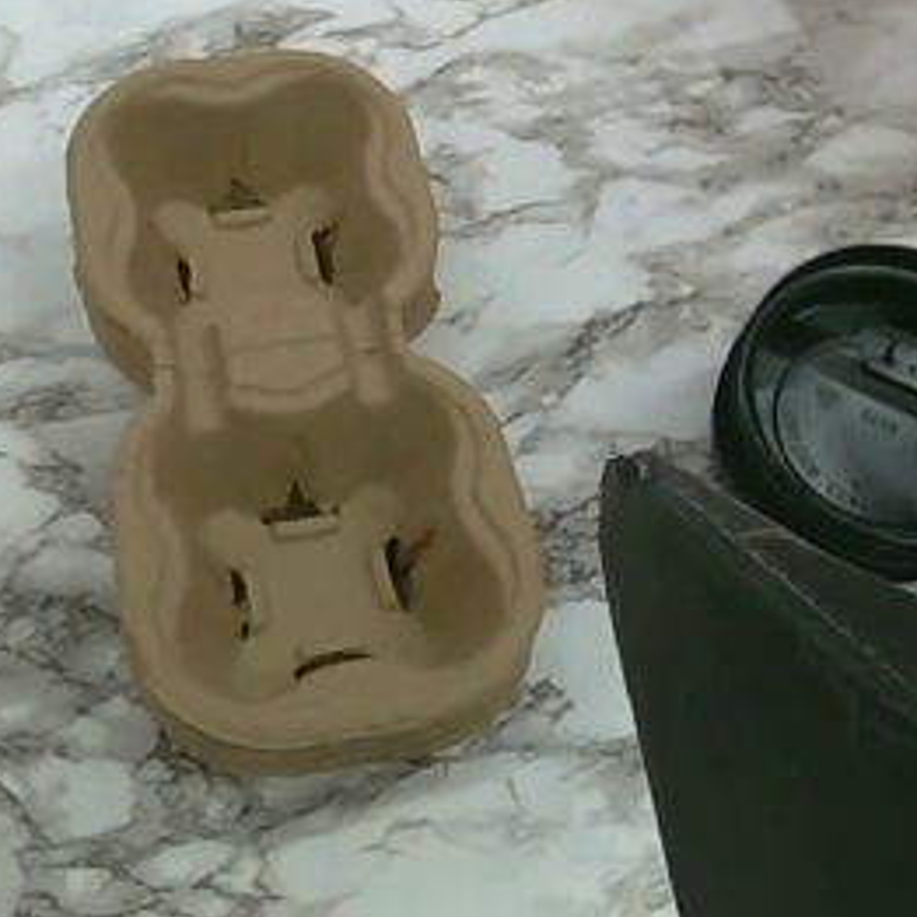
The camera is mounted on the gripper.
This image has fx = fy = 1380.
(1) Width of the brown moulded-pulp cup carrier located at (334, 579) please. (Unit: mm) Format: JSON
Solution: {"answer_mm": 91}
(2) Can you estimate how far the black lid located at (894, 404) is from the brown moulded-pulp cup carrier located at (334, 579) in mm? Format: JSON
Solution: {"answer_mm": 173}
